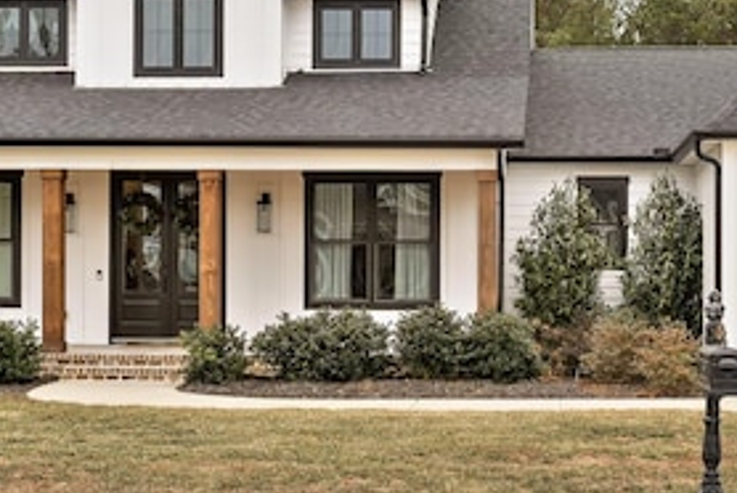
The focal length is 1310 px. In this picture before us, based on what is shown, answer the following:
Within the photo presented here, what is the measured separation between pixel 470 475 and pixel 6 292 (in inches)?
458

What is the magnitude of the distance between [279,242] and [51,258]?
3.15m

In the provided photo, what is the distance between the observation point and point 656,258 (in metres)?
18.4

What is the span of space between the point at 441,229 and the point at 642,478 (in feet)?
31.1

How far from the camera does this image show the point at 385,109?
1882 cm

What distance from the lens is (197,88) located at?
65.5 feet

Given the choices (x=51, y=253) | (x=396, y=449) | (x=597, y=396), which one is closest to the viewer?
(x=396, y=449)

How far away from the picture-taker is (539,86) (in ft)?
71.6

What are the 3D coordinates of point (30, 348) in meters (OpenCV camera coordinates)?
(-4.31, 1.29, 17.92)

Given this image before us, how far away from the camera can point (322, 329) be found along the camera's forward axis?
17.4 meters

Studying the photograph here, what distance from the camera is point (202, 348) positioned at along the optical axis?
679 inches

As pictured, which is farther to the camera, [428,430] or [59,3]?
[59,3]

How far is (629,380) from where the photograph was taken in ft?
52.9

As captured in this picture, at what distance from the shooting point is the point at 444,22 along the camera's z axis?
21454 mm

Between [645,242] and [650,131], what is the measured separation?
230 cm

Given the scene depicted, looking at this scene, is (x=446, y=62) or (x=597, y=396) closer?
(x=597, y=396)

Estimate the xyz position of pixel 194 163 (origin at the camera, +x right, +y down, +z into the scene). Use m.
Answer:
(-2.31, -1.14, 18.15)

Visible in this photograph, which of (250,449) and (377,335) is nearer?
(250,449)

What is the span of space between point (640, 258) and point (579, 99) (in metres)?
3.72

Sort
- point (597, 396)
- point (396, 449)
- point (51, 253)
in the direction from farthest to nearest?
point (51, 253)
point (597, 396)
point (396, 449)

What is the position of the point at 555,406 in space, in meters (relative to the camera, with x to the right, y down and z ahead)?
(2.08, 1.78, 14.62)

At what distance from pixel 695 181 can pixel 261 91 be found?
6.62 metres

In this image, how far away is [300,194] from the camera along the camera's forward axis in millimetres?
19488
